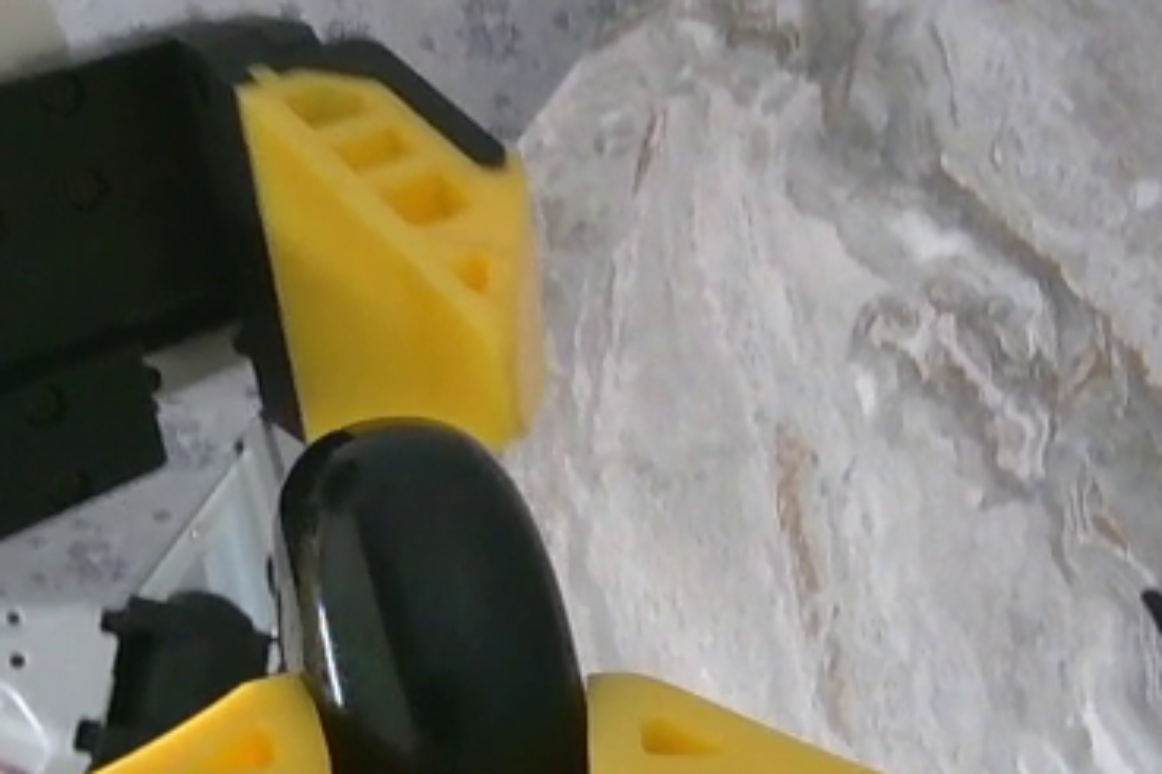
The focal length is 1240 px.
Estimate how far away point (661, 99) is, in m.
0.64
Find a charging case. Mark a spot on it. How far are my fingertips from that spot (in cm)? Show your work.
Where the fingertips would meet: at (461, 745), depth: about 9.4 cm
Charging case: at (418, 563), depth: about 8.5 cm
Forward = object depth - fingertip depth = 8.5 - 9.4 = -0.9 cm
Right of the fingertips: about -0.3 cm
Down from the fingertips: about -1.6 cm
Straight-line distance = sqrt(forward^2 + right^2 + down^2) = sqrt((-0.9)^2 + (-0.3)^2 + (-1.6)^2) = 1.9 cm
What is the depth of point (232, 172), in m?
0.17
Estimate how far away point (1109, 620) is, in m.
0.35
